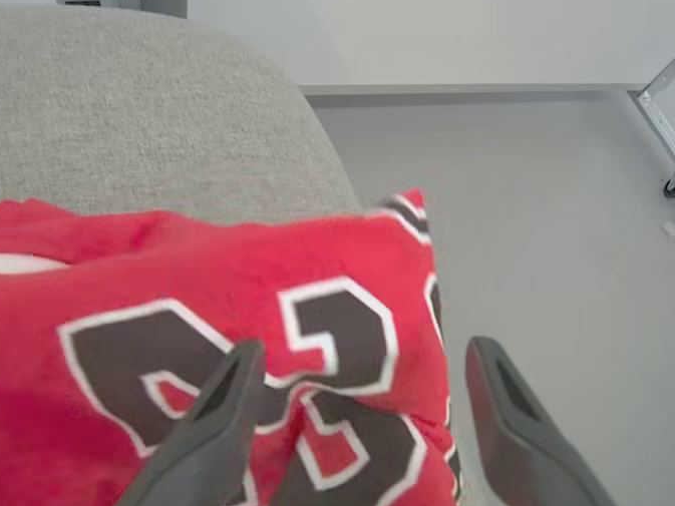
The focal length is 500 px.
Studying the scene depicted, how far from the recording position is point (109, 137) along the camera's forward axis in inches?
10.32

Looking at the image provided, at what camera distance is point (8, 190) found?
25.5cm

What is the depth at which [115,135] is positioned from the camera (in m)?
0.261

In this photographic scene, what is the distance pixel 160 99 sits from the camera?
258 millimetres

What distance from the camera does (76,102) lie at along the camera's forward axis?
26.5 centimetres

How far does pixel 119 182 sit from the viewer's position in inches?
10.31

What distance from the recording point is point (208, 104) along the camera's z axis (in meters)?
0.257

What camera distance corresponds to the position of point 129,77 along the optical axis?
25.8 cm
